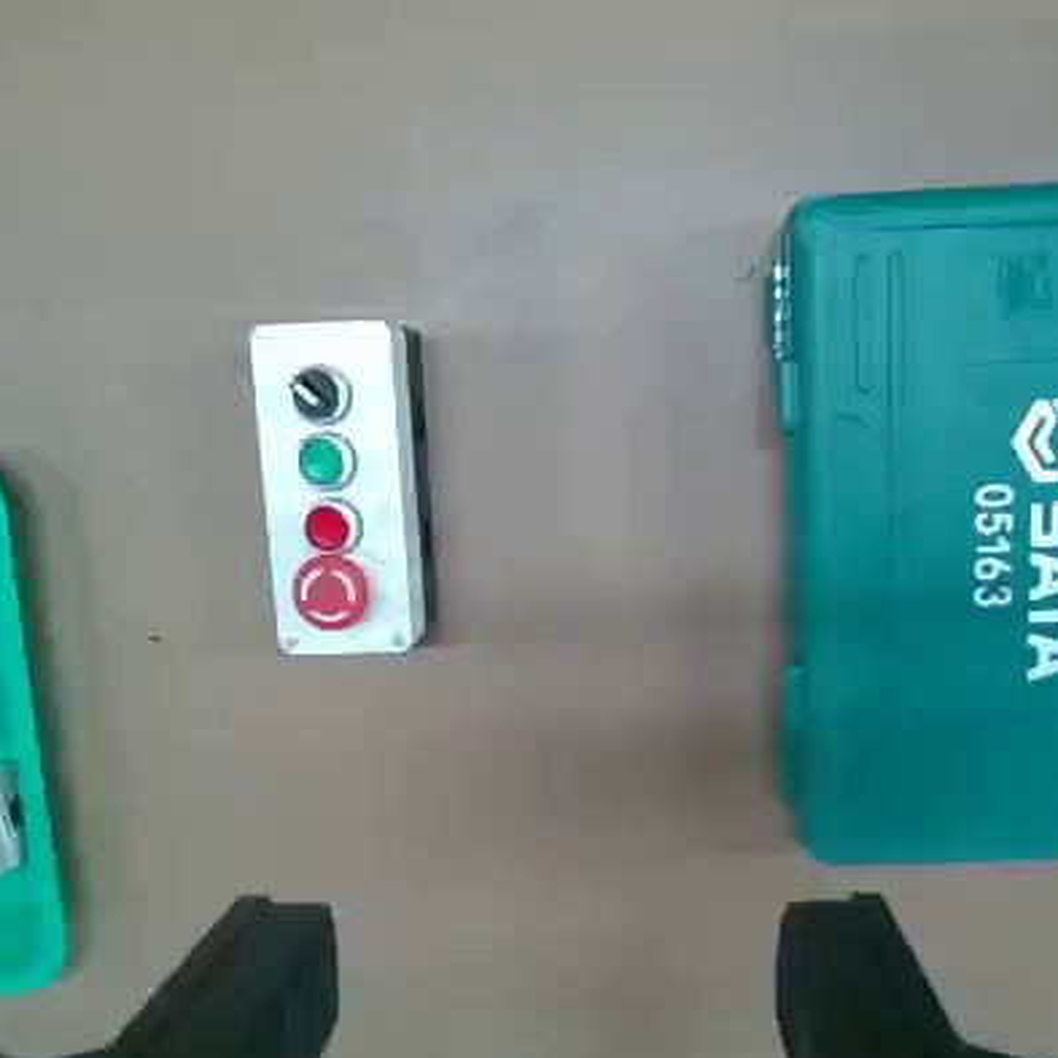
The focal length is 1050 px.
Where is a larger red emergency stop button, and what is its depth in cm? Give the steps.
Pixel: (332, 593)
Opposite edges: (292, 592), (367, 592)
Size in the image = 367 - 292 = 75 px
Real size: about 3.8 cm
Depth = focal length * real size / size in the image = 1050 * 3.8 / 75 = 53.2 cm
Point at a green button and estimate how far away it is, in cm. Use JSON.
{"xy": [319, 456], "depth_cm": 51.9}
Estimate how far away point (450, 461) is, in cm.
59.3
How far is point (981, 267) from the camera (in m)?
0.495
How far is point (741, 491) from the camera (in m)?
0.590
